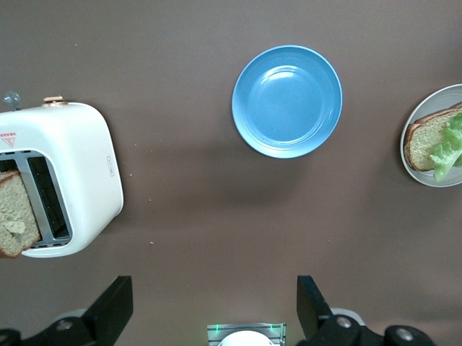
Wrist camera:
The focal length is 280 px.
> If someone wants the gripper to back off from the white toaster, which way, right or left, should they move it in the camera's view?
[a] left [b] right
b
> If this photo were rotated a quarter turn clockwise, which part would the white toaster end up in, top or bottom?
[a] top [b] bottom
a
